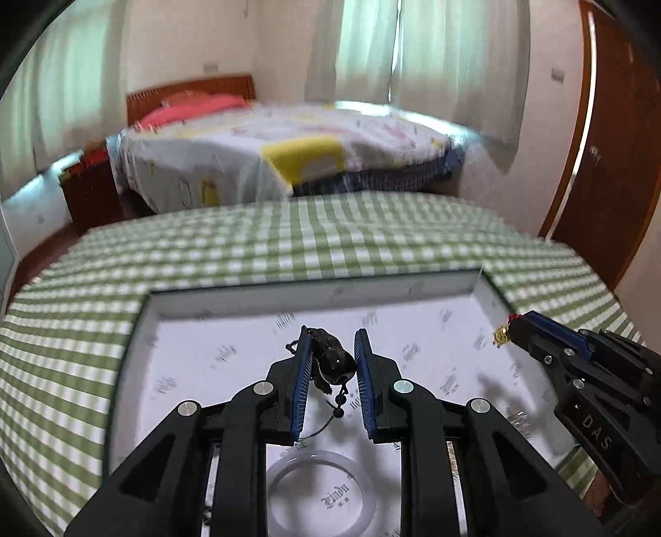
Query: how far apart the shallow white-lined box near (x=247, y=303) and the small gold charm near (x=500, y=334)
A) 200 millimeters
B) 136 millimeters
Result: A
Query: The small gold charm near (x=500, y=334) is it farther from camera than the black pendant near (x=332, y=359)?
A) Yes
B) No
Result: A
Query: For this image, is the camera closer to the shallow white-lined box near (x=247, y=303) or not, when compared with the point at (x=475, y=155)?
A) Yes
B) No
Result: A
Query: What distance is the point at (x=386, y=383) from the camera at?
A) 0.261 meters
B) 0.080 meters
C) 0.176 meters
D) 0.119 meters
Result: B
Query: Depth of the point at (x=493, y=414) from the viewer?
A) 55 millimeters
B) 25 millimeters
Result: A
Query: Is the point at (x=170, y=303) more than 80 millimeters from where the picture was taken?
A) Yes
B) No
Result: A
